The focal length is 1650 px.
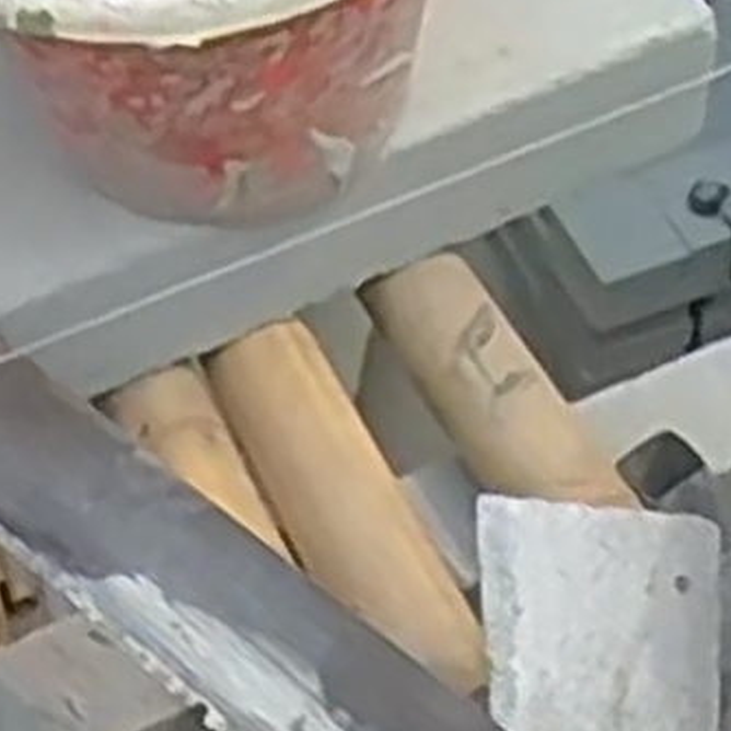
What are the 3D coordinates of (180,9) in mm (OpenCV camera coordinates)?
(-71, -136, 622)

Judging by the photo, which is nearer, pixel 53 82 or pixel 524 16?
pixel 53 82

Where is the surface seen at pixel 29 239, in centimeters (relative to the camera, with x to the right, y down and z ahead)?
(-17.0, -6.4, 82.9)

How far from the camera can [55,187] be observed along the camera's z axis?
0.867 metres

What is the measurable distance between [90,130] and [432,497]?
0.285 meters

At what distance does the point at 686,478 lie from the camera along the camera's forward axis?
84.2 cm

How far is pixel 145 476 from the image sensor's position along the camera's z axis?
0.699 meters

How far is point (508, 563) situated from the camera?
25.59 inches

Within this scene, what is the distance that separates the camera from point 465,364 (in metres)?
0.882

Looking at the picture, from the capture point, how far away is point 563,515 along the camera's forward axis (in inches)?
26.07

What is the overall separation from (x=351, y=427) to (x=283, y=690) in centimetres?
25.4

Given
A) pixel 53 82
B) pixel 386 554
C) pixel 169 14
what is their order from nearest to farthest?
1. pixel 169 14
2. pixel 53 82
3. pixel 386 554

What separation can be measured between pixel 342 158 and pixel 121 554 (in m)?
0.234

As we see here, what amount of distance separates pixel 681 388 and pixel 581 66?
0.632ft

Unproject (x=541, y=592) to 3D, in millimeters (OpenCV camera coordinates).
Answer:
(67, 87, 643)

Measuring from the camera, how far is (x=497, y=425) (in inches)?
34.04

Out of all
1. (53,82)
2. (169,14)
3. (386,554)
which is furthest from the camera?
(386,554)

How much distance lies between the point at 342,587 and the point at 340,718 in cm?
20.7

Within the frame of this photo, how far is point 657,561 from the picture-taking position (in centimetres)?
64.8

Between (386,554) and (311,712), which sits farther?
(386,554)

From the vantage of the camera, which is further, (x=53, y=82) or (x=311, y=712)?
(x=53, y=82)

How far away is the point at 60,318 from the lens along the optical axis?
2.546ft

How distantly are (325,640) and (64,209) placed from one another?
12.11 inches
